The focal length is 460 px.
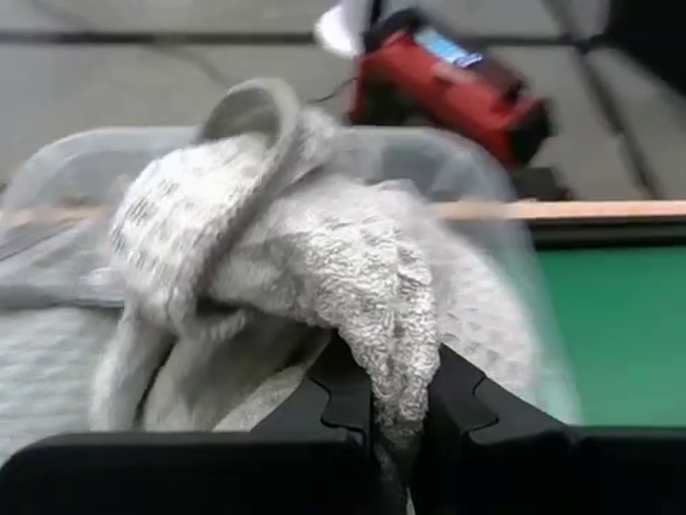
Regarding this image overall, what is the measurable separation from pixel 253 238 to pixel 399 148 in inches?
4.92

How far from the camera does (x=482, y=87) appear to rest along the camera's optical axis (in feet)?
3.626

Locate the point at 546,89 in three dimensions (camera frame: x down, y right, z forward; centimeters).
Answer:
(-62.0, 75.1, 171.7)

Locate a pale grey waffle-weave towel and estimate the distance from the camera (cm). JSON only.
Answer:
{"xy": [302, 258], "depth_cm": 9.0}

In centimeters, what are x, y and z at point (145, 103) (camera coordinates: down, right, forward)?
(-51.2, -66.2, 152.8)

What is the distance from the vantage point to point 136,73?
1.589 metres

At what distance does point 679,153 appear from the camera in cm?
164.4

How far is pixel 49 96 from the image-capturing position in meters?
1.492

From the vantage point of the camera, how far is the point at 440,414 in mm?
65

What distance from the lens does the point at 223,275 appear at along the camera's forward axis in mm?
100

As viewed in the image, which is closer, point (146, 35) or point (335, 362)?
point (335, 362)

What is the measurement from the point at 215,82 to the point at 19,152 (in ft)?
2.146

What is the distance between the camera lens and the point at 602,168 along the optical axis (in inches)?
61.61

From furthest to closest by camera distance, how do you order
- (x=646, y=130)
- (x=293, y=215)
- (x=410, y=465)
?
(x=646, y=130)
(x=293, y=215)
(x=410, y=465)

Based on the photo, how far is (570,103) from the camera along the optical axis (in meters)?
1.699

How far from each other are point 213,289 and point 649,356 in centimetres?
36.0

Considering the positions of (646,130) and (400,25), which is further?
(646,130)

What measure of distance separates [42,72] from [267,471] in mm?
1923
